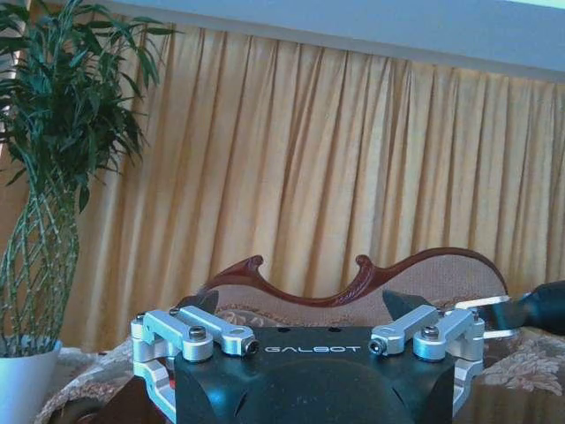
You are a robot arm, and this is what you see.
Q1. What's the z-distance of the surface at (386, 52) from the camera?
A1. 7.8 ft

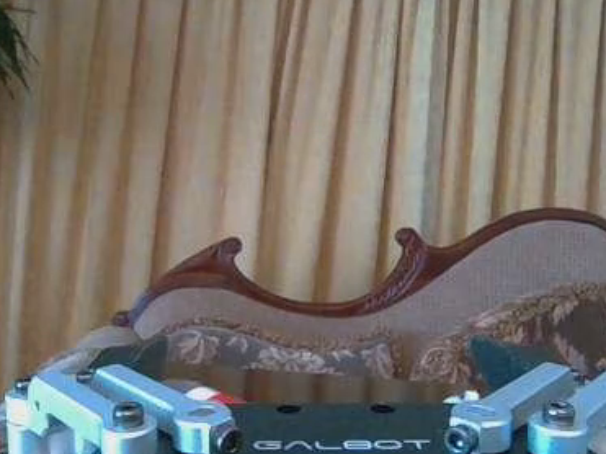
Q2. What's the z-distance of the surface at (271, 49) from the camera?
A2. 8.3 ft

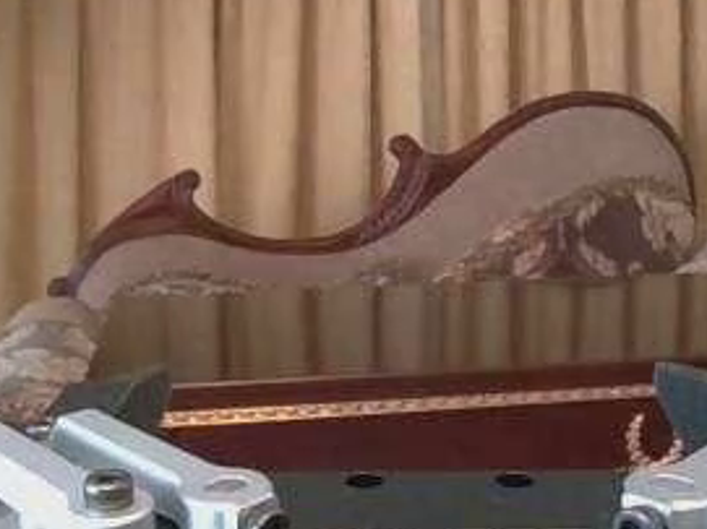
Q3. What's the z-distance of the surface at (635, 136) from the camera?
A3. 9.0 ft

